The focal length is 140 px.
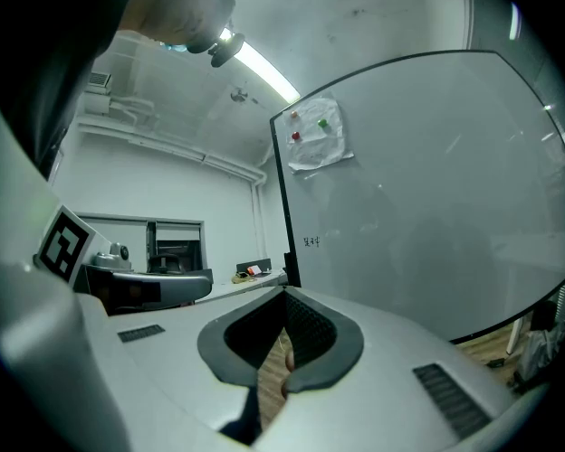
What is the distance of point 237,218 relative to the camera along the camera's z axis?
263.8 centimetres

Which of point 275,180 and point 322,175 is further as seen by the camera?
point 275,180

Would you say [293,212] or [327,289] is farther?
[293,212]

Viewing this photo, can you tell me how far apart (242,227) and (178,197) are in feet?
4.139

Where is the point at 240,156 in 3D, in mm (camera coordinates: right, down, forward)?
(-979, -1599, 2898)

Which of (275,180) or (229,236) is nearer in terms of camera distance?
(229,236)

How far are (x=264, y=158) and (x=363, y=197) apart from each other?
2922 millimetres

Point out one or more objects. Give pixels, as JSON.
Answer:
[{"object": "board", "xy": [422, 202]}]

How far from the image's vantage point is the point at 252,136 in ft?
8.661

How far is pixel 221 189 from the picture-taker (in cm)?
251.1

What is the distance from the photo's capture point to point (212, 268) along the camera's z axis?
6.721 feet

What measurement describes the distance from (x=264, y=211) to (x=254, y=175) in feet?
2.768

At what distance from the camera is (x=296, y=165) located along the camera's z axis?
0.420 meters

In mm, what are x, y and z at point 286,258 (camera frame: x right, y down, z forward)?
(13, 101, 423)

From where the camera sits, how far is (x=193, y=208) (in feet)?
6.751

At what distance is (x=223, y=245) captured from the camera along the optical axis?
7.522 ft

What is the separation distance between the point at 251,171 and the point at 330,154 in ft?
9.081

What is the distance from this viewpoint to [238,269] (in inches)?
88.27
